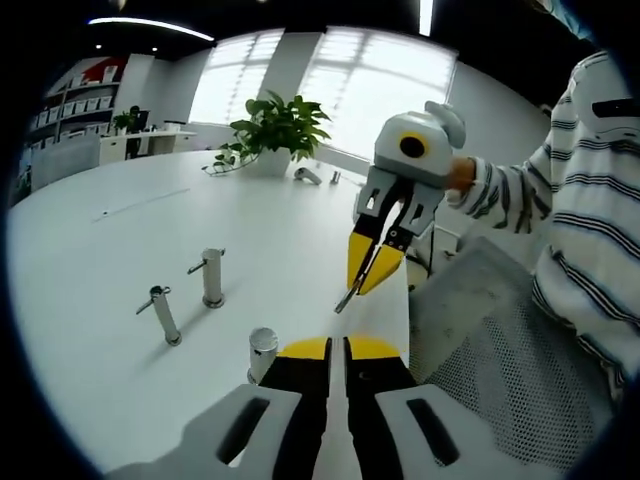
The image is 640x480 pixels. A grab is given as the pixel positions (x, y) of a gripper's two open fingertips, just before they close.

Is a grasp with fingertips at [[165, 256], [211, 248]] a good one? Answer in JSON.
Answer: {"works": false, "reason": "misses"}

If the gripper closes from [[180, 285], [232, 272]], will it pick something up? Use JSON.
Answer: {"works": true}

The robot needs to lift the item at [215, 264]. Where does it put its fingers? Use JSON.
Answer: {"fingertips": [[179, 279], [245, 276]]}

